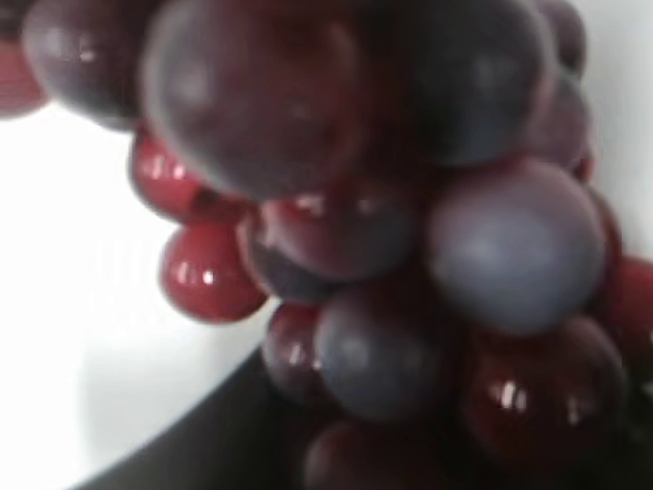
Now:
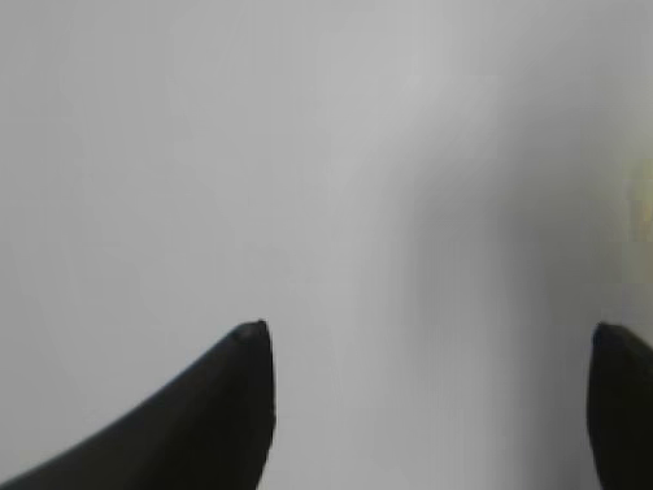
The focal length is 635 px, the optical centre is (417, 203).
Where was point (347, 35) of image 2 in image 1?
out of view
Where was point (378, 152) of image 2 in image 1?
out of view
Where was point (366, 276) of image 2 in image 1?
out of view
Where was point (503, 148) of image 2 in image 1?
out of view
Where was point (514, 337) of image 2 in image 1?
out of view
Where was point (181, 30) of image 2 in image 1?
out of view
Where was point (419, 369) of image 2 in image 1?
out of view
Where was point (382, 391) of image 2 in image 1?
out of view
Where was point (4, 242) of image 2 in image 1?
out of view
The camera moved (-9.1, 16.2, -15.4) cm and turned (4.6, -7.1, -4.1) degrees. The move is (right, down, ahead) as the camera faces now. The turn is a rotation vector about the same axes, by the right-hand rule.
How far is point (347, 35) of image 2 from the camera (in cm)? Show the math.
In image 1: out of view, so can't triangulate
Depth ≈ 29.8 cm
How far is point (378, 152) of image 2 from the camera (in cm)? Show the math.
In image 1: out of view, so can't triangulate
Depth ≈ 30.5 cm
